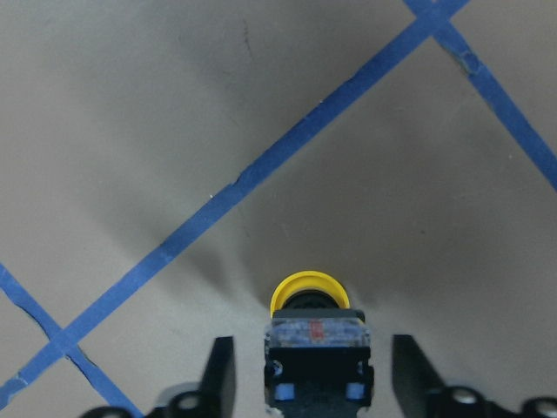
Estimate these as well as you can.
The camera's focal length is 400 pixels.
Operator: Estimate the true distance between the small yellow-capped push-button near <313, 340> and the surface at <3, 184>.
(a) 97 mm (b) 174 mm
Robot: b
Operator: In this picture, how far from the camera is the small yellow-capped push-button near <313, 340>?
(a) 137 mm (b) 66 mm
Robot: a
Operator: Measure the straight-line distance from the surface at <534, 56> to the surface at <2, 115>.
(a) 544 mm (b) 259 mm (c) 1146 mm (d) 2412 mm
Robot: b
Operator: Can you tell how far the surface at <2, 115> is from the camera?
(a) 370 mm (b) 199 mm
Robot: b
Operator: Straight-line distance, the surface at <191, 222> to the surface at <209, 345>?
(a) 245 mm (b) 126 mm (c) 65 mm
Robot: c
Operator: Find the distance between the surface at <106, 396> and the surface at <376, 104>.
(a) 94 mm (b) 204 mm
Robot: b
